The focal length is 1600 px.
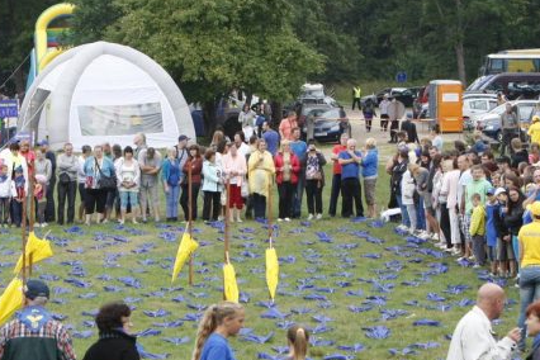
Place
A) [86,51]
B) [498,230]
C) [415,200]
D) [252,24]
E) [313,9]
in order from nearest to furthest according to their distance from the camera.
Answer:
1. [498,230]
2. [415,200]
3. [86,51]
4. [252,24]
5. [313,9]

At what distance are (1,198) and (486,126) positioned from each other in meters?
27.5

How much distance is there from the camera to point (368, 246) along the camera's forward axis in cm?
2869

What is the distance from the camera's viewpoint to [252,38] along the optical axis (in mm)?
53061

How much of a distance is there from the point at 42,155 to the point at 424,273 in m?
9.18

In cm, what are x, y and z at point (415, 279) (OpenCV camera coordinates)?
(222, 152, 2466)

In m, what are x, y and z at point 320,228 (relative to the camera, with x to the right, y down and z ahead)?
(0.97, 0.95, 31.24)

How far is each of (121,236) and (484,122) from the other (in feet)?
93.7

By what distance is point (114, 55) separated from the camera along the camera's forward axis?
142 feet

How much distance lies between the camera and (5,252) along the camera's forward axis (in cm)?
2684

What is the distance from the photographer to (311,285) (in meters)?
23.7

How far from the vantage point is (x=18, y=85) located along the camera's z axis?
70250 millimetres

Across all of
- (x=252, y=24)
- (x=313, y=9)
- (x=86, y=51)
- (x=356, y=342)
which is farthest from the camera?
(x=313, y=9)

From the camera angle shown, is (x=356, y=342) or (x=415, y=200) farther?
(x=415, y=200)

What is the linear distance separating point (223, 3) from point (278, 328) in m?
32.7

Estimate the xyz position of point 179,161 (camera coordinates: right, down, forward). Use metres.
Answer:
(-1.84, -0.37, 32.48)

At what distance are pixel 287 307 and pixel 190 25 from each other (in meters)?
31.0

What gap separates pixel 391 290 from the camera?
23.4 m

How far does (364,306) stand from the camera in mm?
22019

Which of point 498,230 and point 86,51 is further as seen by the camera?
point 86,51

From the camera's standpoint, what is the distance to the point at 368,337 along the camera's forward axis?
64.5 feet

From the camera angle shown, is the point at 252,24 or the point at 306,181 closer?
the point at 306,181

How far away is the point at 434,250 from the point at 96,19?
32714 mm
